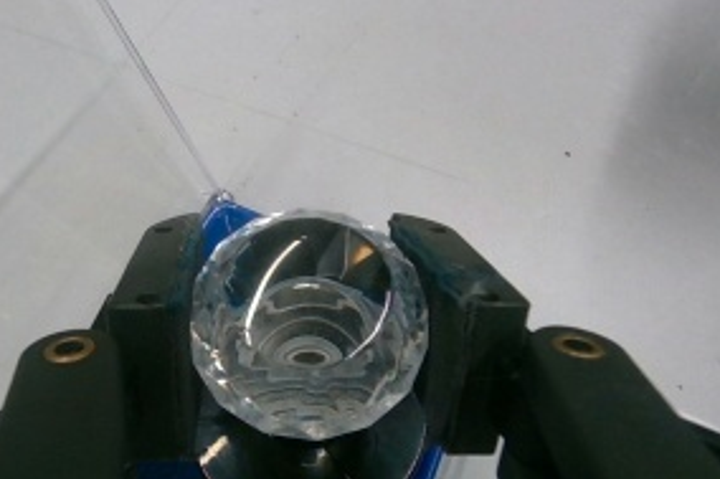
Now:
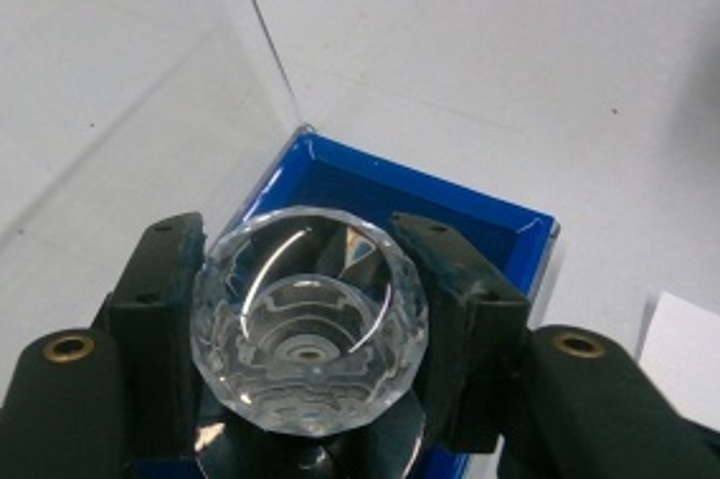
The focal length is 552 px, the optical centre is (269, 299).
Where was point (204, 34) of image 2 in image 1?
[120, 63]
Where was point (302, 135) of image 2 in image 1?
[218, 203]
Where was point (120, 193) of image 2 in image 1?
[20, 268]
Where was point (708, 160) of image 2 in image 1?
[665, 212]
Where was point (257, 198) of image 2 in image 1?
hidden
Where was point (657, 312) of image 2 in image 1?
hidden
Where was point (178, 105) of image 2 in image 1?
[89, 154]
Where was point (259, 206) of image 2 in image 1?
hidden
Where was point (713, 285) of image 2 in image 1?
[666, 365]
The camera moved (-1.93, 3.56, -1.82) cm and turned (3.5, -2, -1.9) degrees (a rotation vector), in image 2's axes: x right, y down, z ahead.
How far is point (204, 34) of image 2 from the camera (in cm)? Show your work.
In image 1: (120, 63)
Lens distortion: small
With the camera's turn undone = (120, 63) rotated by (-3.5, 2, 1.9) degrees = (151, 99)
Shift in y = 99 - 34 = 65 px
Pixels from centre = 99 - 299 = -200 px
Depth = (focal length · move down - pixels from centre · move ahead) / shift = (552 · 3.56 - (-200) · (-1.82)) / 65 = (1965.12 - 364) / 65 = 1601.12 / 65 = 24.6 cm
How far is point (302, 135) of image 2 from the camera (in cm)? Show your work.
In image 1: (218, 203)
Lens distortion: small
With the camera's turn undone = (218, 203) rotated by (-3.5, 2, 1.9) degrees = (240, 236)
Shift in y = 236 - 135 = 101 px
Pixels from centre = 236 - 299 = -63 px
Depth = (focal length · move down - pixels from centre · move ahead) / shift = (552 · 3.56 - (-63) · (-1.82)) / 101 = (1965.12 - 114.66) / 101 = 1850.46 / 101 = 18.3 cm
